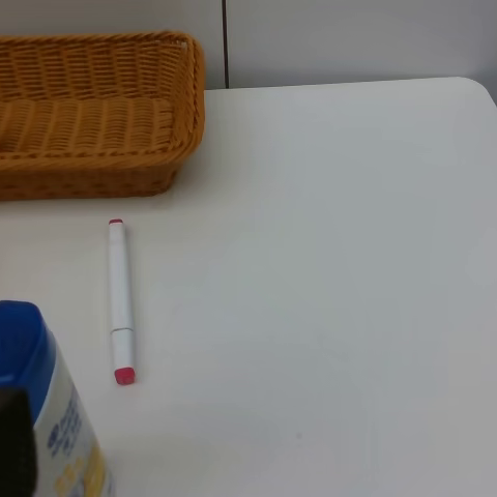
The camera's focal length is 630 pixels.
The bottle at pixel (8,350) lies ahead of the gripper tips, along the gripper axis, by 119 mm.
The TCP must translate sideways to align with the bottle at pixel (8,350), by 95 mm to the left.
